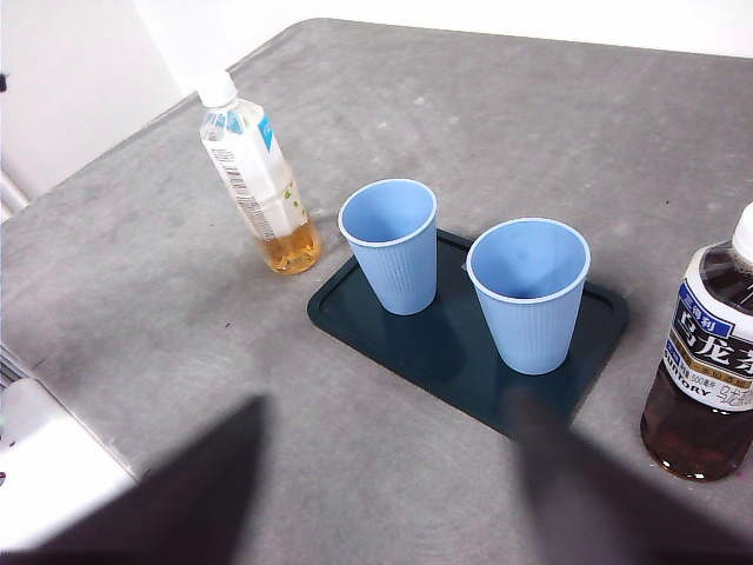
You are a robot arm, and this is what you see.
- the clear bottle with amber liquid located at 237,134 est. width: 5.9 centimeters
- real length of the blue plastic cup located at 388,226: 11.7 centimeters
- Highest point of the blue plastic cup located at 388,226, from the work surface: 10.6 centimeters
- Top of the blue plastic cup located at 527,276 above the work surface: 10.8 centimeters
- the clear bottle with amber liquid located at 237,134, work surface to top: 20.1 centimeters
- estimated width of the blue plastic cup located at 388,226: 7.4 centimeters
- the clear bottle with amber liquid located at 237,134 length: 21.0 centimeters
